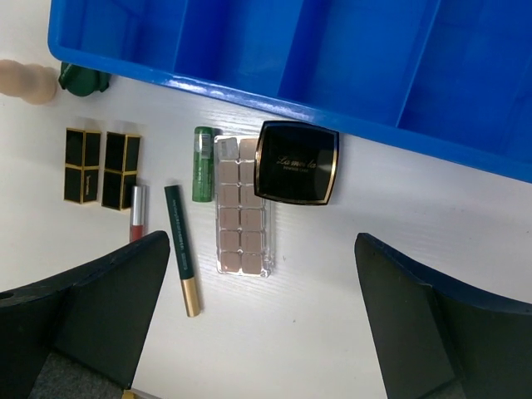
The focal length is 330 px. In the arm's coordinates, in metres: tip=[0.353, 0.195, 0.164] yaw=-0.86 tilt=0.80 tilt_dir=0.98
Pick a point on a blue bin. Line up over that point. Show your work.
Blue bin: at (426, 76)
Where the gripper would land: (307, 204)
Gap right in the picture ≈ 0.089 m
Gap up in the picture ≈ 0.102 m
Picture right, in the arm's axes = (cos(yaw), sin(yaw)) = (cos(-0.86), sin(-0.86)) = (0.652, -0.758)
Picture up, in the arm's axes = (-sin(yaw), cos(yaw)) = (0.758, 0.652)
Move = gap right * picture right + gap up * picture up = 0.089 * (0.652, -0.758) + 0.102 * (0.758, 0.652) = (0.135, -0.001) m
Goal = tip + move = (0.353, 0.195) + (0.135, -0.001) = (0.488, 0.194) m
Length of the move = sqrt(0.135^2 + (-0.001)^2) = 0.135 m
Lined up before the move (within 0.02 m)? 0.135 >= 0.02, so no
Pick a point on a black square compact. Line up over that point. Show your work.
Black square compact: at (296, 157)
Where the gripper would land: (307, 204)
Gap right in the picture ≈ -0.009 m
Gap up in the picture ≈ 0.038 m
Picture right, in the arm's axes = (cos(yaw), sin(yaw)) = (cos(-0.86), sin(-0.86)) = (0.652, -0.758)
Picture up, in the arm's axes = (-sin(yaw), cos(yaw)) = (0.758, 0.652)
Move = gap right * picture right + gap up * picture up = -0.009 * (0.652, -0.758) + 0.038 * (0.758, 0.652) = (0.023, 0.032) m
Goal = tip + move = (0.353, 0.195) + (0.023, 0.032) = (0.376, 0.227) m
Length of the move = sqrt(0.023^2 + 0.032^2) = 0.039 m
Lined up before the move (within 0.02 m)? 0.039 >= 0.02, so no
